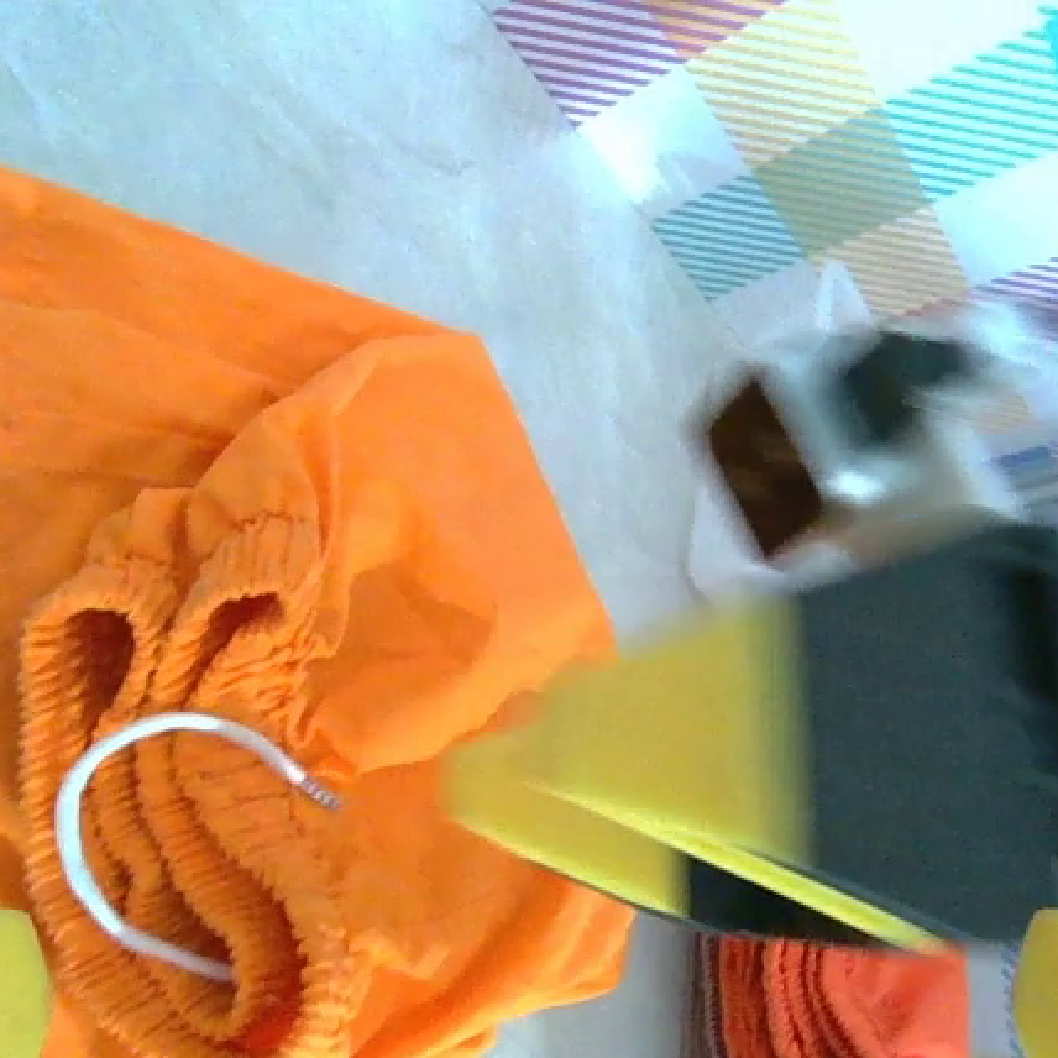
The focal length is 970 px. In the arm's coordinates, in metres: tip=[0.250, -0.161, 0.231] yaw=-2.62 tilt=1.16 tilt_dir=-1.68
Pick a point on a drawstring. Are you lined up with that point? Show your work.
Drawstring: pixel (70, 821)
Where the gripper would land, going straight down: left of the picture
Gap right in the picture ≈ 0.047 m
Gap up in the picture ≈ 0.035 m
Picture right, in the arm's axes = (cos(yaw), sin(yaw)) = (cos(-2.62), sin(-2.62)) = (-0.867, -0.498)
Picture up, in the arm's axes = (-sin(yaw), cos(yaw)) = (0.498, -0.867)
Move = gap right × picture right + gap up × picture up = 0.047 × (-0.867, -0.498) + 0.035 × (0.498, -0.867) = (-0.023, -0.054) m
Goal = tip + move = (0.250, -0.161) + (-0.023, -0.054) = (0.227, -0.215) m
Distance to move = √((-0.023)² + (-0.054)²) = 0.059 m
Lined up (within 0.02 m)? 0.059 ≥ 0.02, so no
